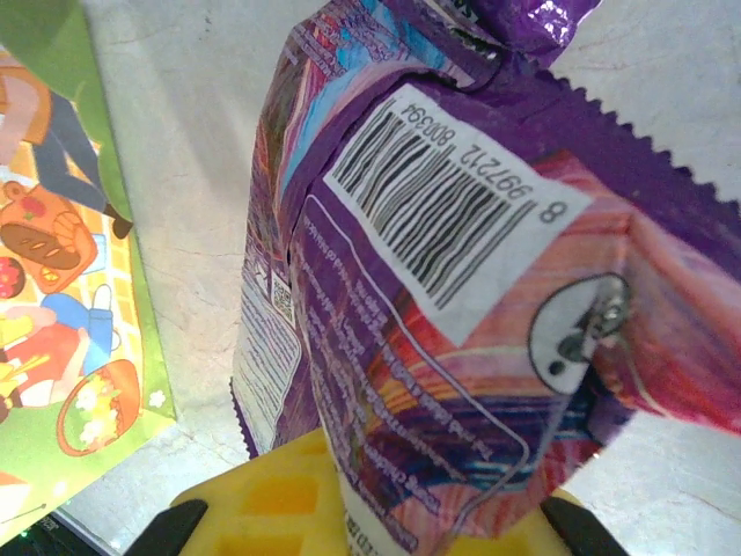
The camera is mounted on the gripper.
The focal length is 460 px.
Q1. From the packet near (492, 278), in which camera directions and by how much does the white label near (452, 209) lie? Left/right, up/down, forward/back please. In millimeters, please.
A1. 3 millimetres left, 8 millimetres up, 5 millimetres forward.

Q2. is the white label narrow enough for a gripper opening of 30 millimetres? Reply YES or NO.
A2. YES.

